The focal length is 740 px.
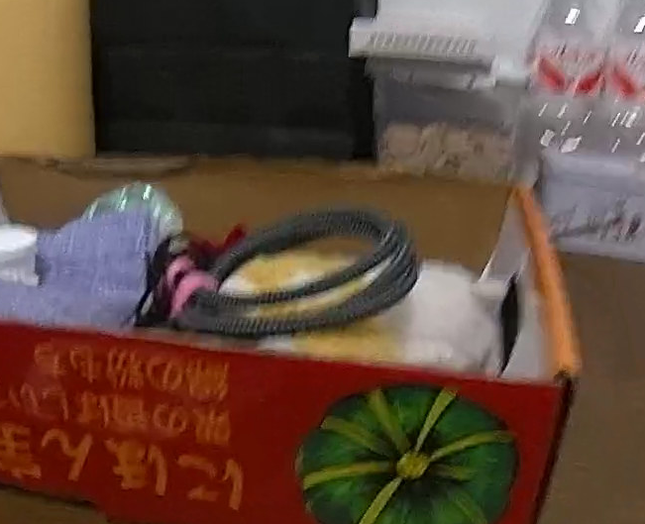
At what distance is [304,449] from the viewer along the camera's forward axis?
7.59 inches

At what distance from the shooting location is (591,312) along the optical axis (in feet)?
1.34

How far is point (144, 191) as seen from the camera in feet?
1.16

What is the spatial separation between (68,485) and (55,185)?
260 mm

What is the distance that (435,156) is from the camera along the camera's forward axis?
0.53 metres

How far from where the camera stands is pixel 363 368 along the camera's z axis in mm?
180

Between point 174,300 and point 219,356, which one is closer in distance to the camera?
point 219,356

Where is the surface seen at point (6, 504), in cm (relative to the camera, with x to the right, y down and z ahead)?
(-10.7, 7.9, 22.3)

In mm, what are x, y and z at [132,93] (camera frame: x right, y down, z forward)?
(-155, -142, 587)

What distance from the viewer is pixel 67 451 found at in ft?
0.69

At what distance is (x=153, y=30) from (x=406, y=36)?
0.21 metres

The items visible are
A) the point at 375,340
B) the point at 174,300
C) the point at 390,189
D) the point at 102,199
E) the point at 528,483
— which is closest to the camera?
the point at 528,483

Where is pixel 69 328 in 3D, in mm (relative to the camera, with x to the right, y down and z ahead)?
(-69, 17, 193)

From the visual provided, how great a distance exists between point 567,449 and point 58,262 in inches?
9.32

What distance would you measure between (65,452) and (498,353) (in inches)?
6.80

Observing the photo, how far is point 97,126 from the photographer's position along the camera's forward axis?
1.968 ft

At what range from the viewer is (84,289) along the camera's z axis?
31.1 cm

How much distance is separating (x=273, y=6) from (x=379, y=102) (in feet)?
0.36

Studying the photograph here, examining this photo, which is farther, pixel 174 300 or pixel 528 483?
pixel 174 300

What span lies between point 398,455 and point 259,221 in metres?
0.24

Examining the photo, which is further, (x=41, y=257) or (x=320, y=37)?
(x=320, y=37)

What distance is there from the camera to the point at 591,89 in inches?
22.16

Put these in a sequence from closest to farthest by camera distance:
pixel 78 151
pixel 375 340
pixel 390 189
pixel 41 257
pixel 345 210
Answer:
pixel 375 340 → pixel 345 210 → pixel 41 257 → pixel 390 189 → pixel 78 151
